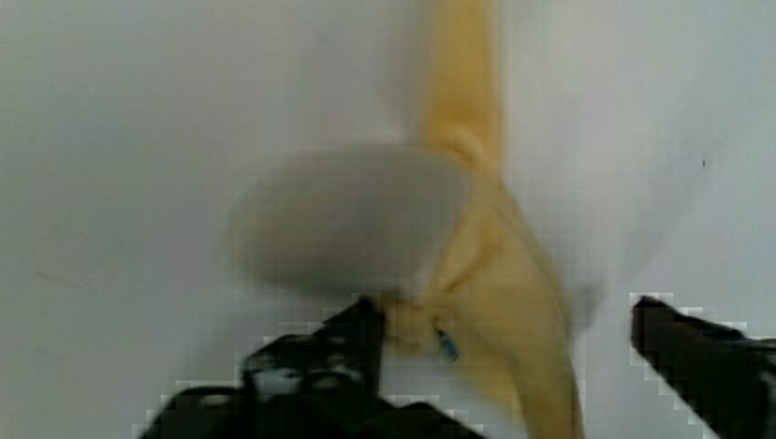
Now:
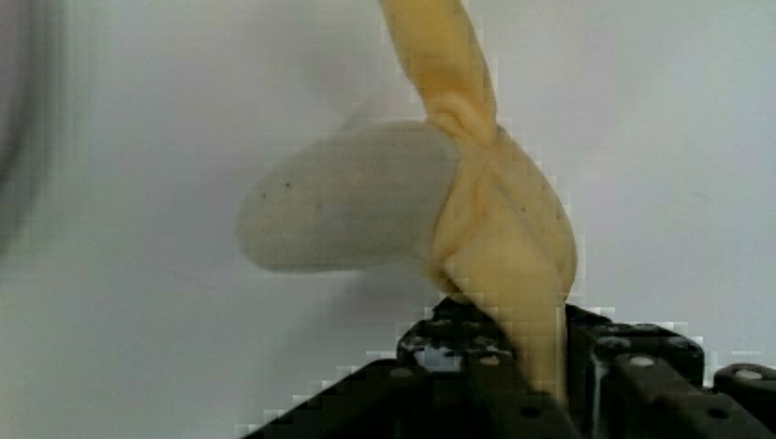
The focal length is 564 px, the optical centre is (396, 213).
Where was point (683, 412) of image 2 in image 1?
on the gripper
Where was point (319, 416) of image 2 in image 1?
on the gripper
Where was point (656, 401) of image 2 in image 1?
on the gripper
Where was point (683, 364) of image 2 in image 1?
on the gripper
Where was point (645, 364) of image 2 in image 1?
on the gripper
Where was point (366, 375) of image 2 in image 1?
on the gripper
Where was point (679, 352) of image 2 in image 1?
on the gripper
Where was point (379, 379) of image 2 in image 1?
on the gripper
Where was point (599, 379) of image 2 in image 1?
on the gripper
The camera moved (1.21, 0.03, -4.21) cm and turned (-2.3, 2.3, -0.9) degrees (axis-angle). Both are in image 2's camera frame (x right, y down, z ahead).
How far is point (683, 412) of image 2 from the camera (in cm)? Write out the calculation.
Same point in image 1: it moves with the camera, so can't triangulate
Estimated depth ≈ 9.2 cm
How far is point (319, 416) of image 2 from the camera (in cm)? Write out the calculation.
Same point in image 1: it moves with the camera, so can't triangulate
Estimated depth ≈ 9.4 cm
